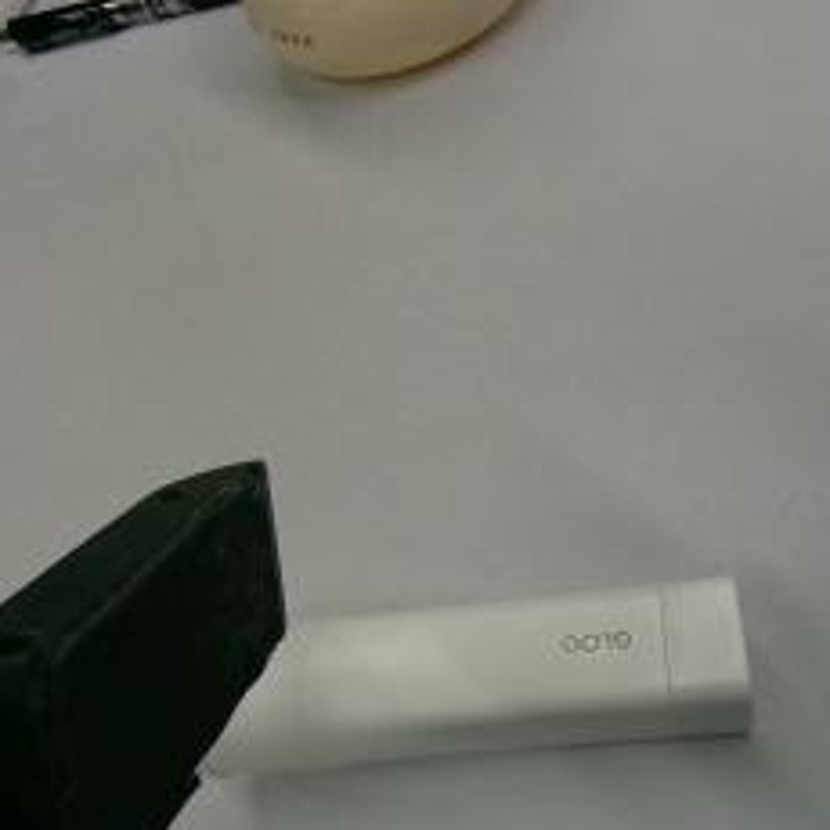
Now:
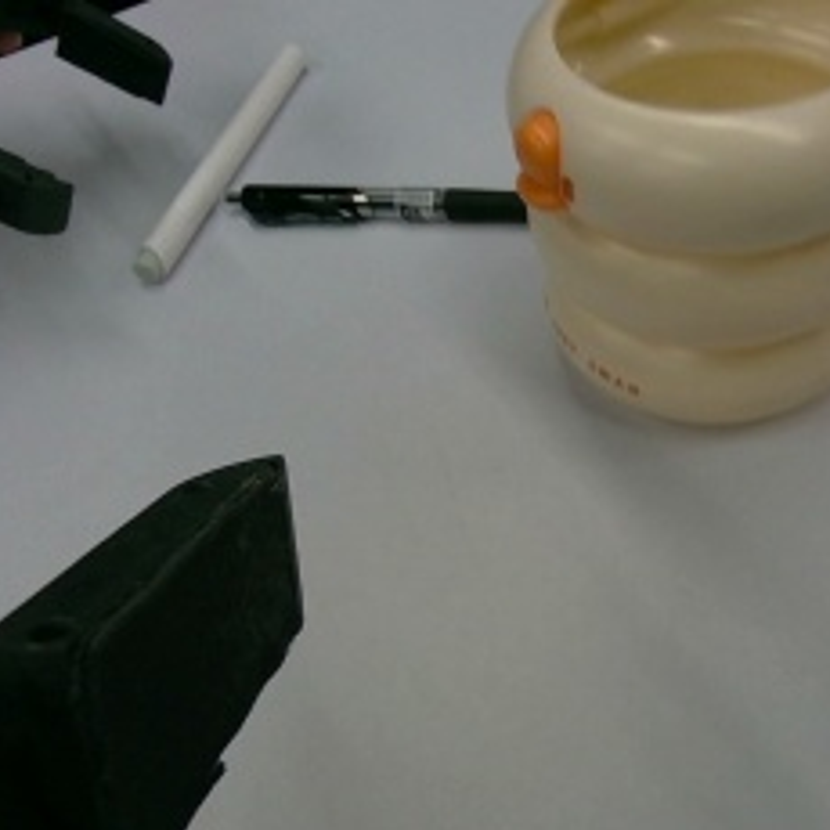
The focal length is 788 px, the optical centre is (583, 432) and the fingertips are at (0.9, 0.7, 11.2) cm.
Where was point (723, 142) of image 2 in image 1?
out of view
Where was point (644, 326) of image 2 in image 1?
out of view
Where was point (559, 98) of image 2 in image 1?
out of view
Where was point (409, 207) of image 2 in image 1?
[155, 4]
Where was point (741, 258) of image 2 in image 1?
out of view
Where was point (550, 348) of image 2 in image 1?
[272, 68]
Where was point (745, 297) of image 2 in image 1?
out of view
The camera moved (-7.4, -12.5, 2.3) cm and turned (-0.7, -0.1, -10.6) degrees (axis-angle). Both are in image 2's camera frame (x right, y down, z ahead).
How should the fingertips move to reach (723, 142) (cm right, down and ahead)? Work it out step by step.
Match in image 1: out of view, so can't triangulate
Estimated depth ~ 16.2 cm
Right of the camera = (x - centre x) * depth / focal length = (723 - 583) * 16.2 / 788 = 2.9 cm
Down from the camera = (y - centre y) * depth / focal length = (142 - 432) * 16.2 / 788 = -6.0 cm
Offset = (right, down, depth) - fingertips = (2.9, -6.0, 16.2) - (0.9, 0.7, 11.2) = (2.0, -6.7, 5.0) cm
Between the fingers? no
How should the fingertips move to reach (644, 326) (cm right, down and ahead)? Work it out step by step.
Match in image 1: out of view, so can't triangulate
Estimated depth ~ 19.9 cm
Right of the camera = (x - centre x) * depth / focal length = (644 - 583) * 19.9 / 788 = 1.5 cm
Down from the camera = (y - centre y) * depth / focal length = (326 - 432) * 19.9 / 788 = -2.7 cm
Offset = (right, down, depth) - fingertips = (1.5, -2.7, 19.9) - (0.9, 0.7, 11.2) = (0.6, -3.4, 8.7) cm
Between the fingers? no
